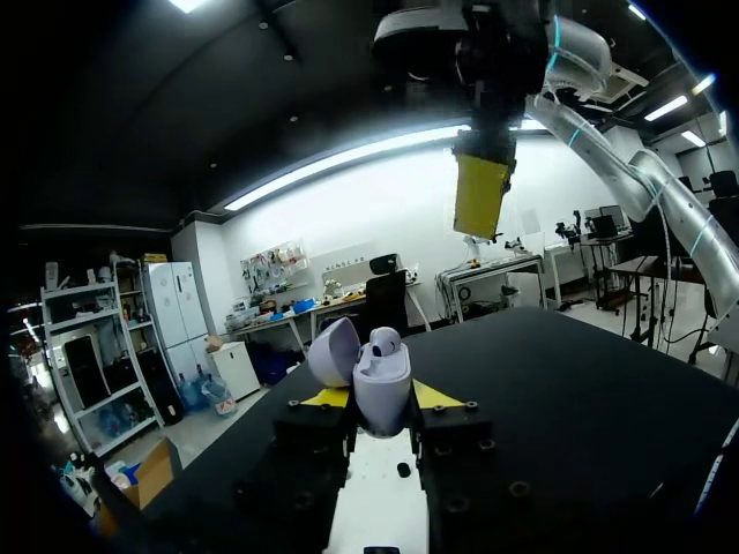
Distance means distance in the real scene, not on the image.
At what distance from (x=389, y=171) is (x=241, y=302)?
113.32 inches

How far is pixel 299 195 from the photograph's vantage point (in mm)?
3202

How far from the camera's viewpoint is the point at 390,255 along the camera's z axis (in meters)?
2.129

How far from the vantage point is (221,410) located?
1.760 metres

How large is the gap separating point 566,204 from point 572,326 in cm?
343.7

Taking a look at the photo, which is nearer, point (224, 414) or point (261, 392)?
point (224, 414)

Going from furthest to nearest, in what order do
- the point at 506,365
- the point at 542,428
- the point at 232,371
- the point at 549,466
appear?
the point at 232,371 > the point at 506,365 > the point at 542,428 > the point at 549,466

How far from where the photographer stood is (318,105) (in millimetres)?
2365

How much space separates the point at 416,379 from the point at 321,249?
303.5cm

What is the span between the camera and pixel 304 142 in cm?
271.4

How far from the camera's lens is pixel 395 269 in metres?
2.140

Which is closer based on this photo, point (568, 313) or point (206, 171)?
point (568, 313)

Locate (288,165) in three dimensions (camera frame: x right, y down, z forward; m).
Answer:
(-1.311, -1.667, 2.753)

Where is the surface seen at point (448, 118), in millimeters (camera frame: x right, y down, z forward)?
(802, -2233, 2506)

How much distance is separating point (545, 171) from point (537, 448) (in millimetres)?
3794

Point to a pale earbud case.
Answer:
(380, 379)

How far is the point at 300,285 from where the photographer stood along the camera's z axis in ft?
10.664

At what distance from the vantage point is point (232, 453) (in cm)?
24.6
